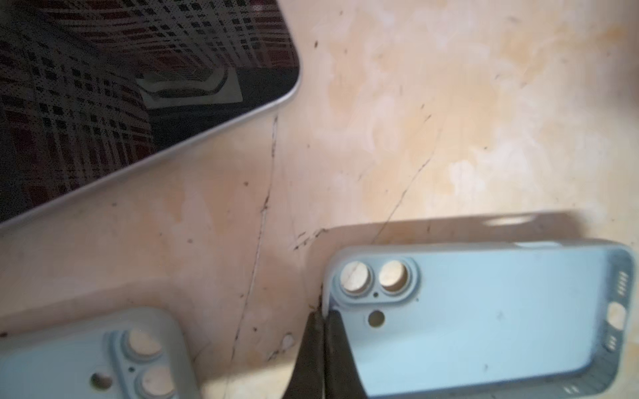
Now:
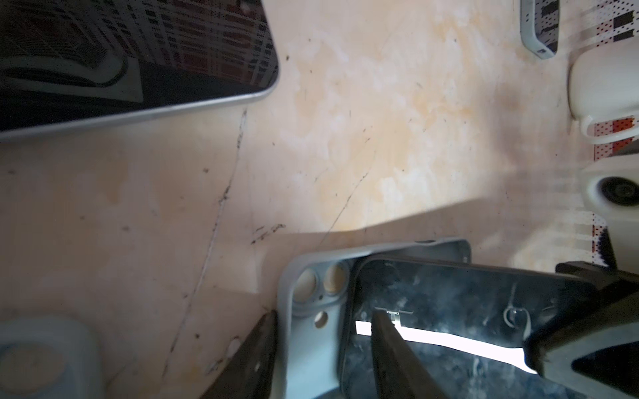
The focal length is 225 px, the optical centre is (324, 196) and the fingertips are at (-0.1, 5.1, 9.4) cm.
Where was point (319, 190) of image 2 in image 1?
[365, 188]
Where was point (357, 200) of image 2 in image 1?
[416, 194]
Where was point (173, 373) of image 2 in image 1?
[240, 356]
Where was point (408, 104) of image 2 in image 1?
[492, 54]
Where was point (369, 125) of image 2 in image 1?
[429, 99]
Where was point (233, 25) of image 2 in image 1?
[251, 31]
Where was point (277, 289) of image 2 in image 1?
[322, 288]
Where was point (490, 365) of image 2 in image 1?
out of view
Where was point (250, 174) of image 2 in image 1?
[287, 181]
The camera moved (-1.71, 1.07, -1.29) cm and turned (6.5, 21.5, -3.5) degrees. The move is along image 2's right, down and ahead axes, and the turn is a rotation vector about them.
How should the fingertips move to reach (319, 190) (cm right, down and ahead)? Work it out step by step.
In image 1: (365, 188)
Lens distortion: small
With the camera's turn undone = (365, 188) rotated by (-6.5, -21.5, 3.5) degrees = (279, 214)
Parallax in x = 279 - 319 = -40 px
Pixels from centre = 279 - 324 = -45 px
Depth = (focal length × move right - pixels from centre × move ahead) / parallax = (225 × (-1.71) - (-45) × (-1.29)) / (-40) = (-384.75 - 58.05) / (-40) = -442.8 / (-40) = 11.1 cm
Right of the camera = (x - centre x) × depth / focal length = (319 - 324) × 11.1 / 225 = -0.2 cm
Down from the camera = (y - centre y) × depth / focal length = (190 - 196) × 11.1 / 225 = -0.3 cm
From the fingertips = (right, down, depth) - fingertips = (-0.2, -0.3, 11.1) - (-0.1, 5.1, 9.4) = (-0.1, -5.4, 1.7) cm
Between the fingers? no
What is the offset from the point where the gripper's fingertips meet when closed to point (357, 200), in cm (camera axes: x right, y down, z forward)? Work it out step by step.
In image 1: (416, 194)
Lens distortion: small
With the camera's turn undone = (416, 194) rotated by (-6.5, -21.5, 3.5) degrees = (326, 222)
Parallax in x = 326 - 357 = -31 px
Pixels from centre = 326 - 324 = 2 px
Depth = (focal length × move right - pixels from centre × move ahead) / parallax = (225 × (-1.71) - 2 × (-1.29)) / (-31) = (-384.75 - (-2.58)) / (-31) = -382.17 / (-31) = 12.3 cm
Right of the camera = (x - centre x) × depth / focal length = (357 - 324) × 12.3 / 225 = 1.8 cm
Down from the camera = (y - centre y) × depth / focal length = (200 - 196) × 12.3 / 225 = 0.2 cm
From the fingertips = (right, down, depth) - fingertips = (1.8, 0.2, 12.3) - (-0.1, 5.1, 9.4) = (1.9, -4.9, 2.9) cm
Between the fingers? no
